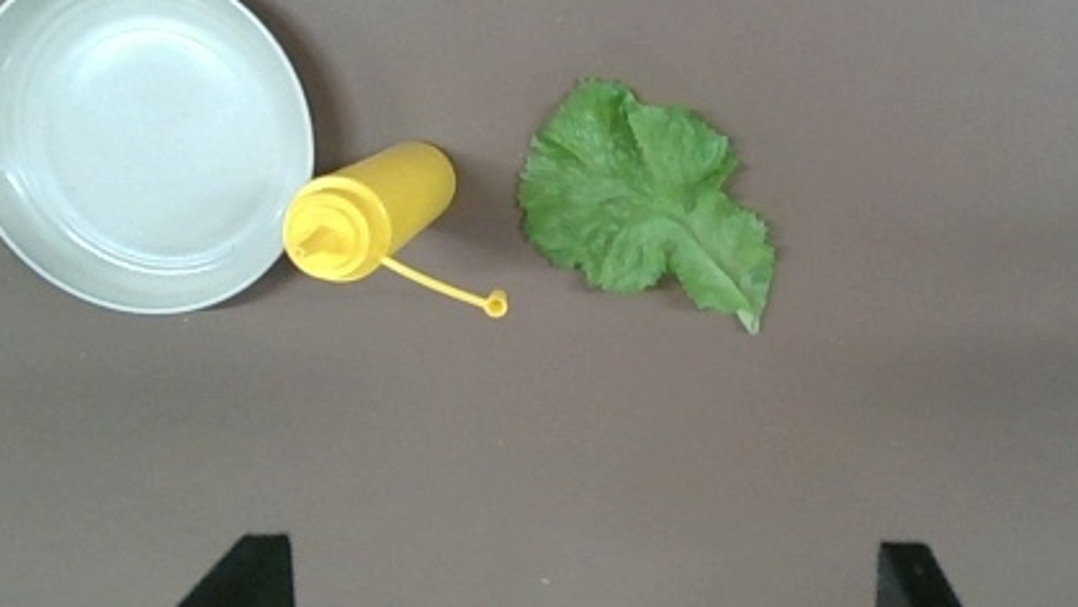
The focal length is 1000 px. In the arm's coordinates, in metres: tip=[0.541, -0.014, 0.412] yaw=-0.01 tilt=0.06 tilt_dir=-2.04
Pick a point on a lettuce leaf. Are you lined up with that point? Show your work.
Lettuce leaf: at (621, 191)
Spot straight below the gripper: (652, 189)
Error right in the image ~ -0.017 m
Error up in the image ~ -0.001 m
Image right, in the arm's axes = (cos(yaw), sin(yaw)) = (cos(-0.01), sin(-0.01)) = (1.000, -0.010)
Image up, in the arm's axes = (-sin(yaw), cos(yaw)) = (0.010, 1.000)
Move = error right * image right + error up * image up = -0.017 * (1.000, -0.010) + (-0.001) * (0.010, 1.000) = (-0.017, -0.001) m
New position = tip + move = (0.541, -0.014) + (-0.017, -0.001) = (0.524, -0.015) m
Length of the move = sqrt((-0.017)**2 + (-0.001)**2) = 0.017 m
Lined up (within 0.02 m)? 0.017 < 0.02, so yes
